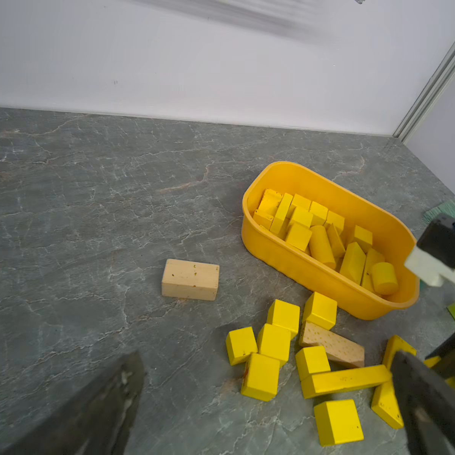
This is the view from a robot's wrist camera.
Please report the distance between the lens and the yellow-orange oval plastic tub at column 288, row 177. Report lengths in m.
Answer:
The depth is 0.420 meters.
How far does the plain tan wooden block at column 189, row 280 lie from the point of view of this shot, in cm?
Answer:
Close to 27.9 centimeters.
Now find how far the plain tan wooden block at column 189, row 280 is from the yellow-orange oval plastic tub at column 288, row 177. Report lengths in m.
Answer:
Somewhere around 0.227 meters.
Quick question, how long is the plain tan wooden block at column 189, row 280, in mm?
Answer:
It comes to about 59 millimeters.
